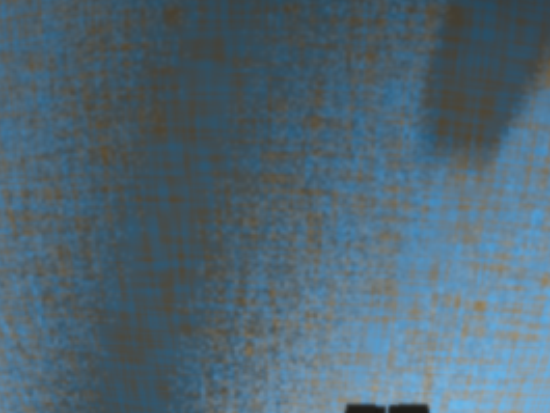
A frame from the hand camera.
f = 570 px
**Question:** Camera distance of the spot at pixel 75,387? Use cm. A rough figure will do. Answer in a sentence.
**Answer:** It's 21 centimeters away.

**Question:** the depth at the spot at pixel 490,349? Use cm. A rough figure will do. Tell me briefly.
**Answer:** Maybe 18 centimeters.

**Question:** Checking: how far is the spot at pixel 5,52 from my camera right now? Use cm. A rough figure will do. Tell me briefly.
**Answer:** Somewhere near 16 centimeters.

**Question:** What is the true 3D distance from the spot at pixel 75,387 to the spot at pixel 335,90? Use cm. A rough figure will do. Tell me briefly.
**Answer:** Best guess: 15 centimeters.

**Question:** How far into the scene is the spot at pixel 335,90, counting from the camera? Use cm. A rough figure will do. Tell me briefly.
**Answer:** Around 16 centimeters.

**Question:** Compute the norm of the vector from the spot at pixel 490,349 to the spot at pixel 272,125. Use cm. A rough figure will do. Answer in a sentence.
**Answer:** My estimate is 10 centimeters.

**Question:** How far off is the spot at pixel 191,127 from the spot at pixel 5,52? Use cm. A rough figure will do. Answer in a sentence.
**Answer:** They're about 7 centimeters apart.

